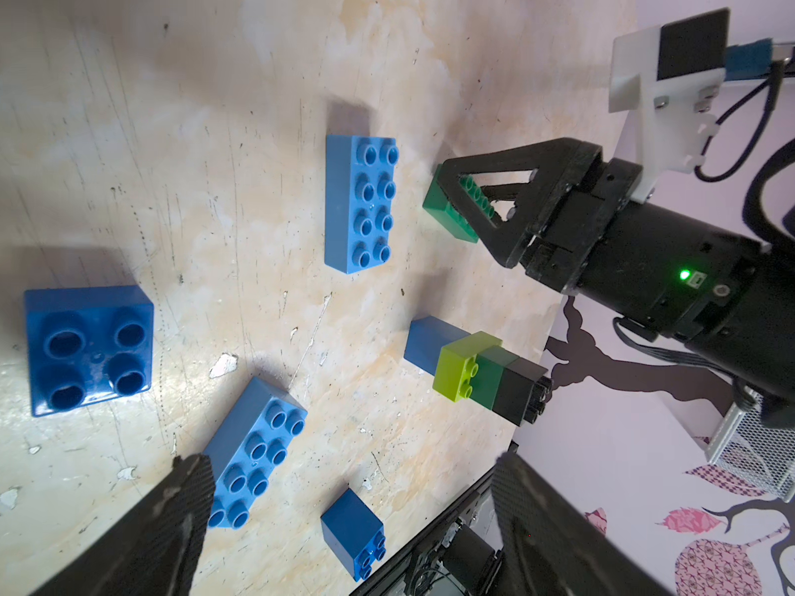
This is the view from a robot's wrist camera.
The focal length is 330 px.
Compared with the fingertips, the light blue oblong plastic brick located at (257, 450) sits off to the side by 4.4 cm to the left.
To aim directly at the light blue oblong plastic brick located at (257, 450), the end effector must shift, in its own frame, down.
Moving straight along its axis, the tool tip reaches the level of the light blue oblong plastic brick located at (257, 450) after 4.8 cm.
